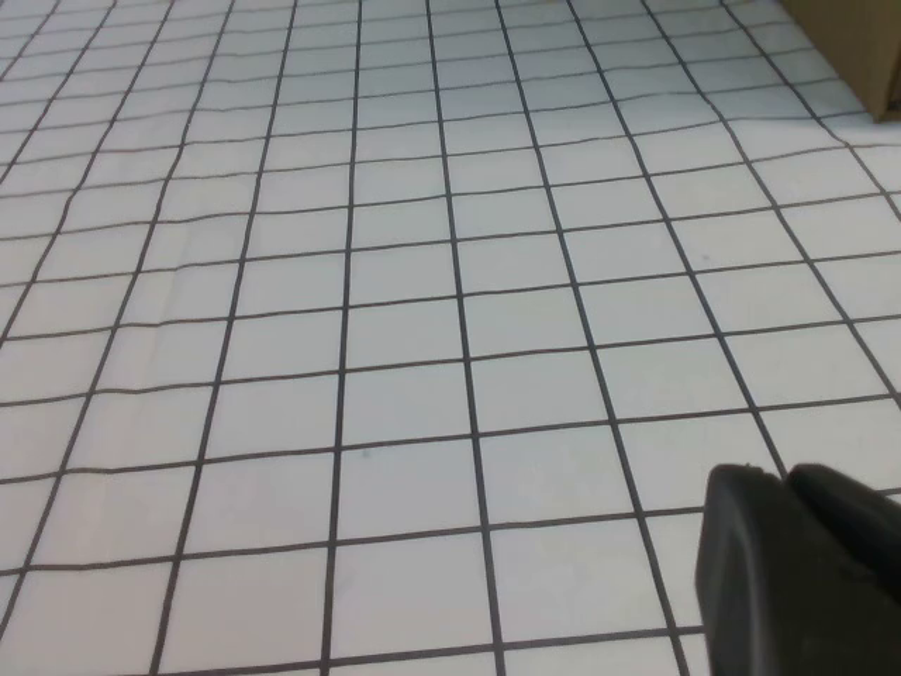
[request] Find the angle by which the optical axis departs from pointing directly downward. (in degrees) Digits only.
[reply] 49
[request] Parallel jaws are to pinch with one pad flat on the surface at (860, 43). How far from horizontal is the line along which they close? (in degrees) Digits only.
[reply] 2
